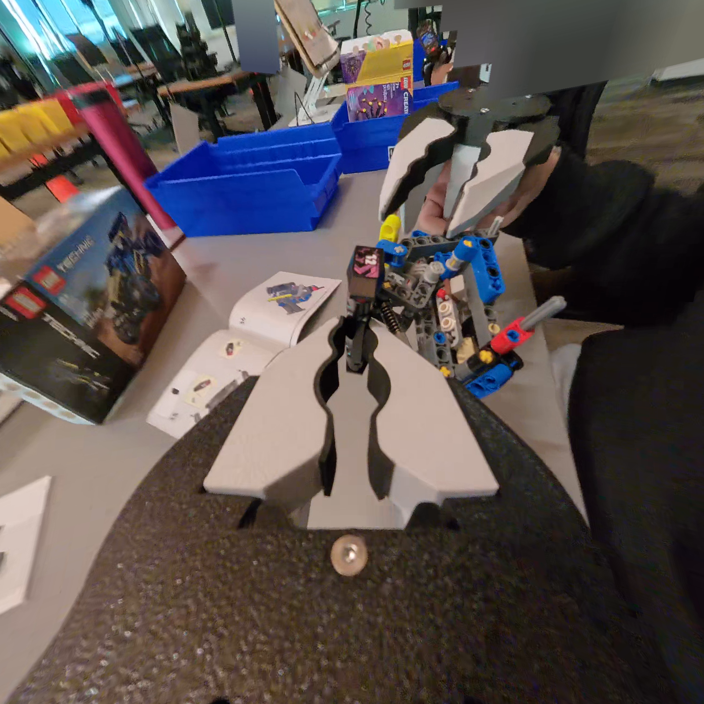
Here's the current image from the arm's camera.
The grey axle at (525, 327) vs the open instruction booklet at (247, 343): is the first one nearer the camera?
Answer:
Yes.
The brick model at (442, 304) vs point (297, 391): is the first one nearer the camera?
Answer:
No.
Point (266, 110) vs point (616, 499): is the first one nearer the camera?
Answer:
No.
Point (219, 2) vs point (25, 216): is the first one nearer the camera?
Answer:
No.
Point (35, 609) vs point (450, 498): is the first one nearer the camera?
Answer:
No.
Give the 3D distance separating point (616, 499) and the grey axle at (525, 327). Use a full sentence.
Answer:
A straight line from point (616, 499) to the grey axle at (525, 327) would be 19.1 cm long.
